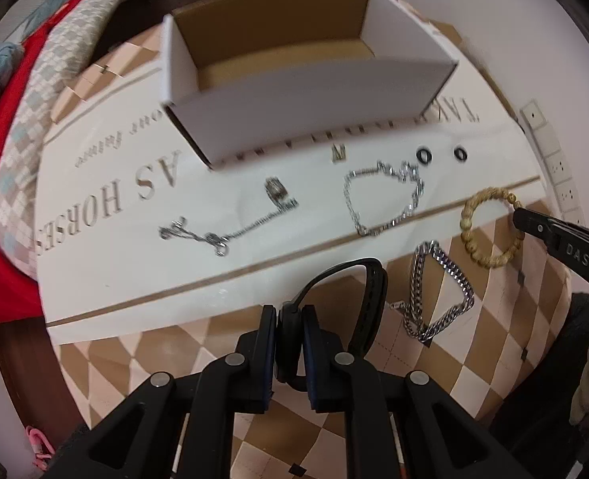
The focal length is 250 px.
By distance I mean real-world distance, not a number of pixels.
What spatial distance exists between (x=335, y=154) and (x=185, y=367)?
0.184 metres

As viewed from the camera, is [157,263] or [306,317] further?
[157,263]

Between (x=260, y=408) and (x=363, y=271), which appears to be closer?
(x=260, y=408)

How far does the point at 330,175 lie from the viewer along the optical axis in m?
0.163

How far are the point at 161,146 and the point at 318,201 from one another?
13.3cm

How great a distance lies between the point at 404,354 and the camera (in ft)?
0.476

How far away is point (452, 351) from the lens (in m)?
0.145

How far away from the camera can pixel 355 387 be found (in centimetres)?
6.4

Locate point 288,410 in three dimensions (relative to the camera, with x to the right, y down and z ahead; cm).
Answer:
(-0.3, 11.7, 13.8)

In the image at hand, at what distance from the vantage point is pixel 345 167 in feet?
0.538

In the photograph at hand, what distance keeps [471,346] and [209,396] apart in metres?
0.194

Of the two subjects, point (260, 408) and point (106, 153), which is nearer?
point (260, 408)

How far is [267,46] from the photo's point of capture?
0.179 m

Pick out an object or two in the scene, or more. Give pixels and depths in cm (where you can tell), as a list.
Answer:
- open white cardboard box (309, 109): 13.6 cm
- pendant (275, 189): 16.1 cm
- black band (369, 296)
- thin silver bracelet (381, 201)
- thick silver chain (437, 292)

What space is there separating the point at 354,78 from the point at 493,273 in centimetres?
18.2

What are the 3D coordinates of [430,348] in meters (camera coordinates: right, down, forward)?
(0.100, 0.078, 0.145)

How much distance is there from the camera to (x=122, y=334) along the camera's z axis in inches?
5.65

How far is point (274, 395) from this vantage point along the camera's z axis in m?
0.140
